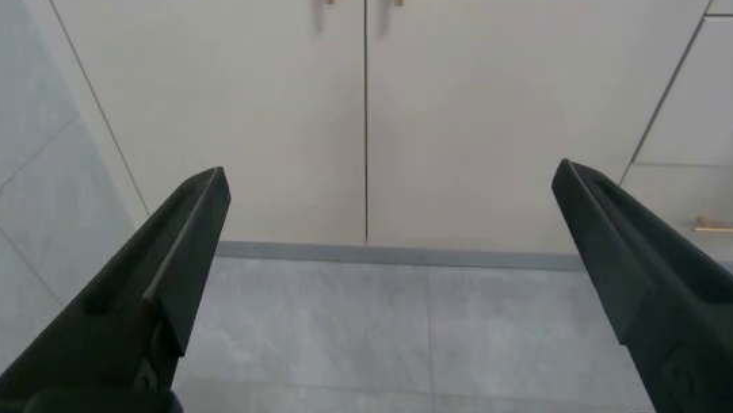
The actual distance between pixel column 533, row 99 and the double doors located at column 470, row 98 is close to 8 cm.
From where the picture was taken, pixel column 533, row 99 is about 60 cm away.
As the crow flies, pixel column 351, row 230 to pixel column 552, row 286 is 43 cm.
